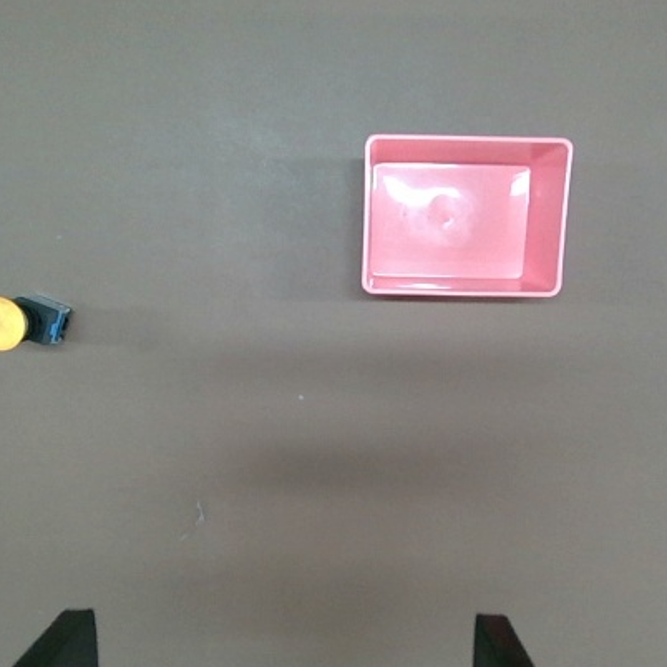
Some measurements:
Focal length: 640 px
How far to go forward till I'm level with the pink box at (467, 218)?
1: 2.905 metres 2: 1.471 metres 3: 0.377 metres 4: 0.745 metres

3

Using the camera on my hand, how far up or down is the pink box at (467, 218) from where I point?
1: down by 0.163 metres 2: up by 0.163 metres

2

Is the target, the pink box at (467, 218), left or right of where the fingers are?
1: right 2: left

1

